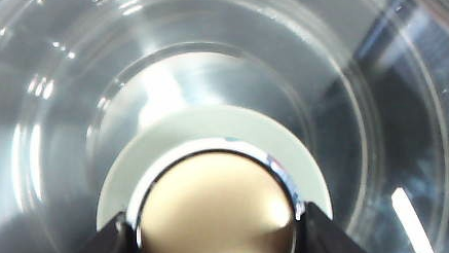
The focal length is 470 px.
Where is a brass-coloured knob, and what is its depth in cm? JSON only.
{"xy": [216, 223], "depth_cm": 11.7}
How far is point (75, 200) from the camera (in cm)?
26.7
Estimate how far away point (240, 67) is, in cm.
28.2
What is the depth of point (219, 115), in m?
0.14
